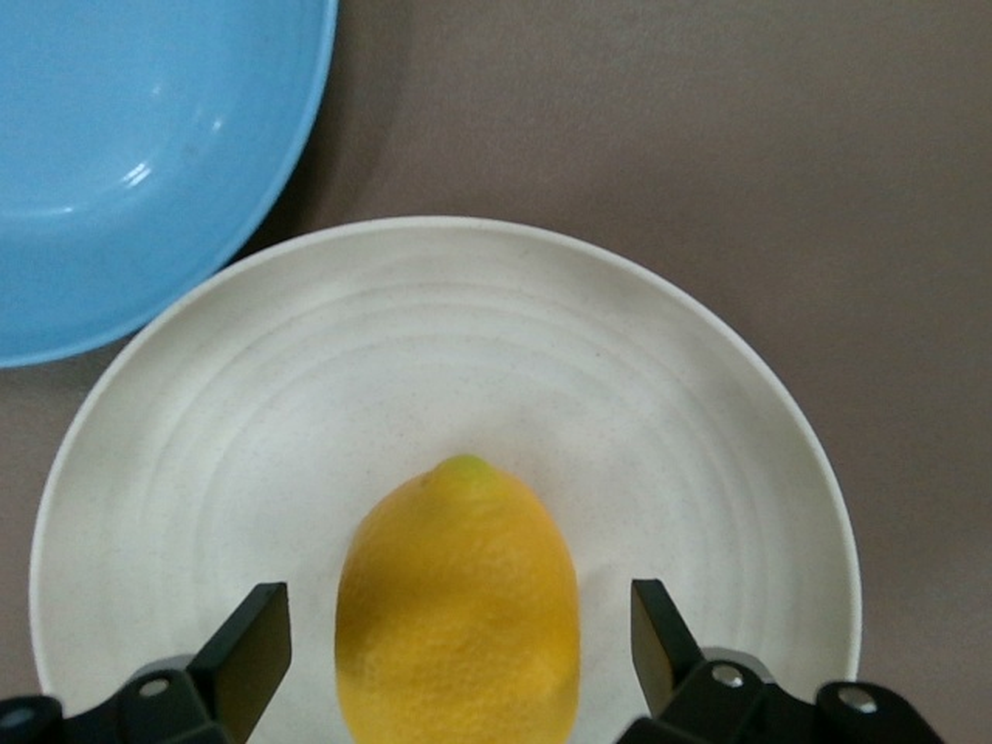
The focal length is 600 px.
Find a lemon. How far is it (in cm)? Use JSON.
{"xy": [461, 613], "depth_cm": 12.9}
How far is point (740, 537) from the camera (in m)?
0.17
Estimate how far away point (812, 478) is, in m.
0.15
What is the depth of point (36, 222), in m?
0.16
